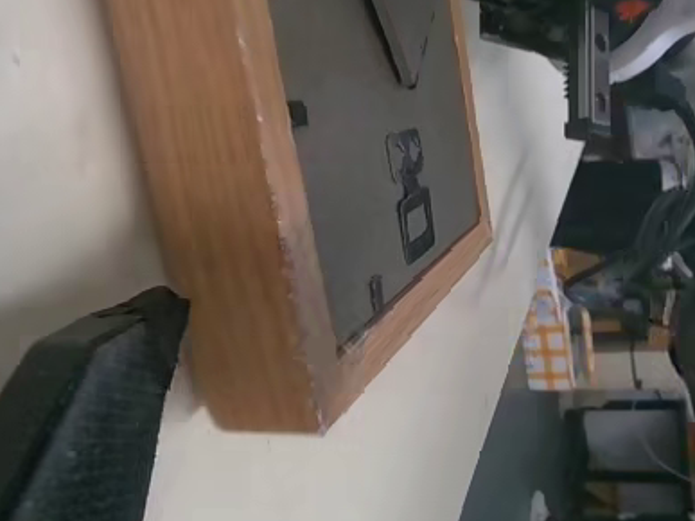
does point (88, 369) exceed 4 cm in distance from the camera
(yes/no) yes
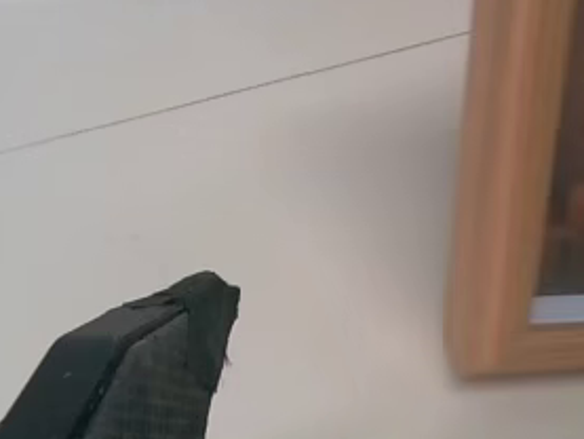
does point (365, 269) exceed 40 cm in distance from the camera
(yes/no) no
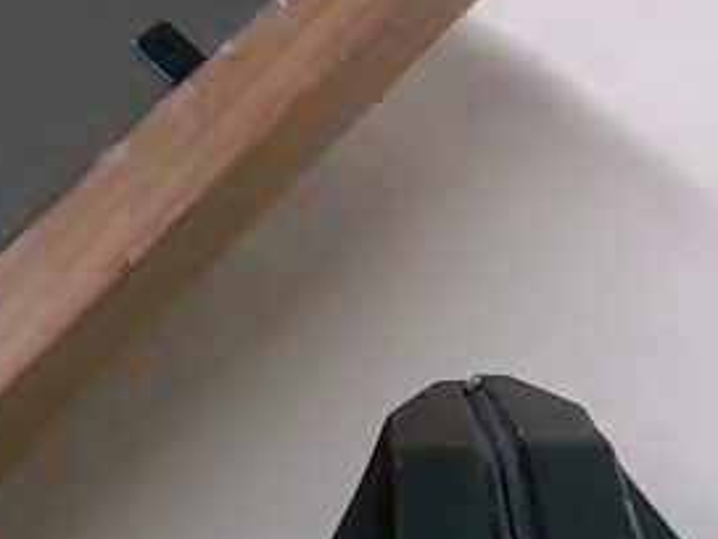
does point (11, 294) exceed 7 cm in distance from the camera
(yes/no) yes
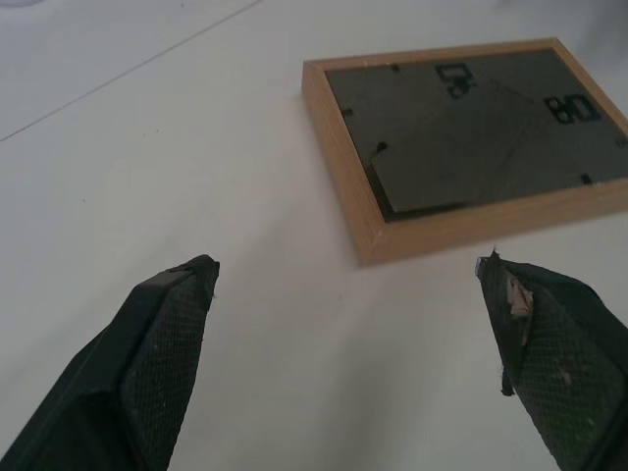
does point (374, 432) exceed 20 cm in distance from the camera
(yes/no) no
